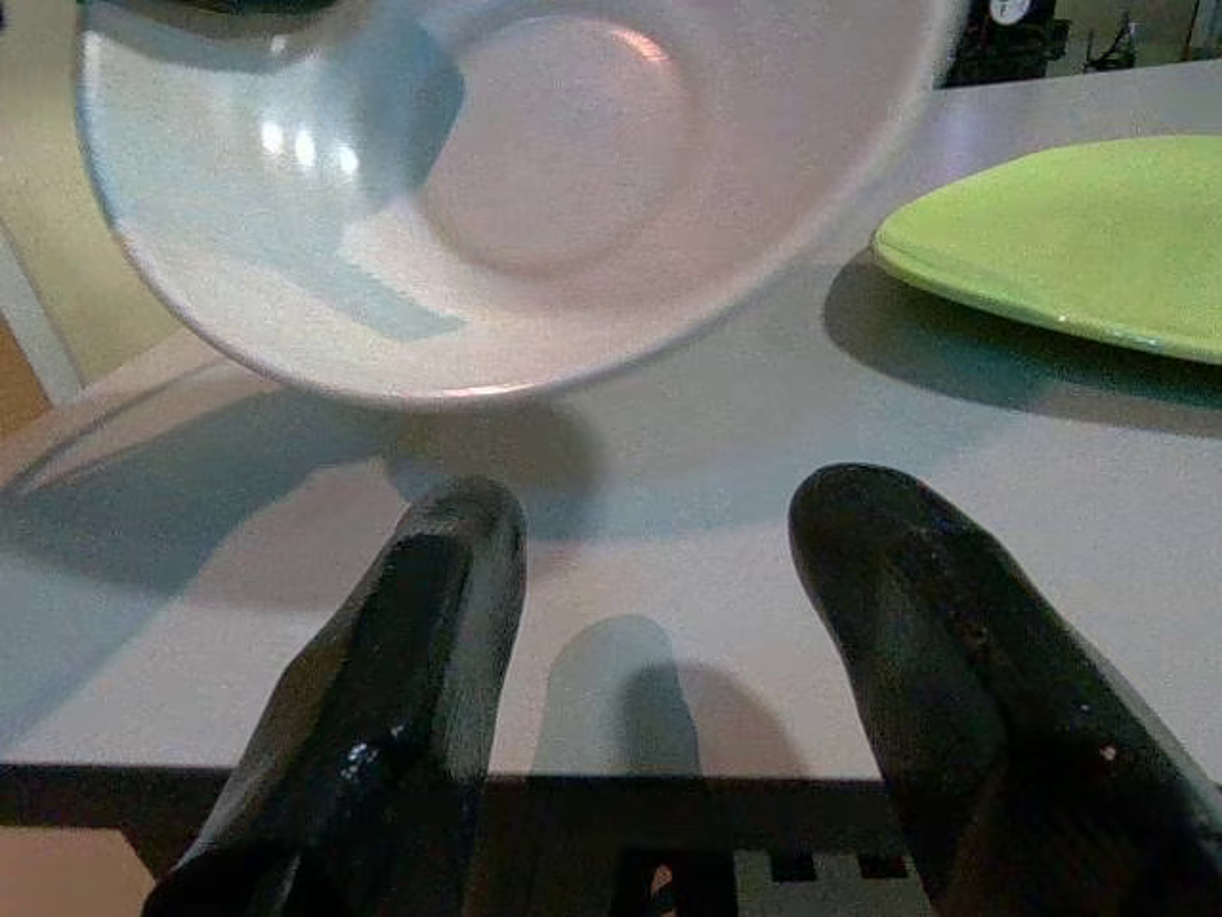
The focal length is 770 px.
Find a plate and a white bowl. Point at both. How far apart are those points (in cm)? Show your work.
Plate: at (1089, 239), depth ≈ 27.6 cm
White bowl: at (401, 201), depth ≈ 18.6 cm
Offset across the image ≈ 22.3 cm
Depth offset = 27.6 - 18.6 = 9.0 cm
Straight-line distance = √(offset across the image² + depth offset²) = √(22.3² + 9.0²) = 24.0 cm
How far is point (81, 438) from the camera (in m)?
0.235
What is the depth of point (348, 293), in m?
0.167
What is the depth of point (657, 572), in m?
0.146
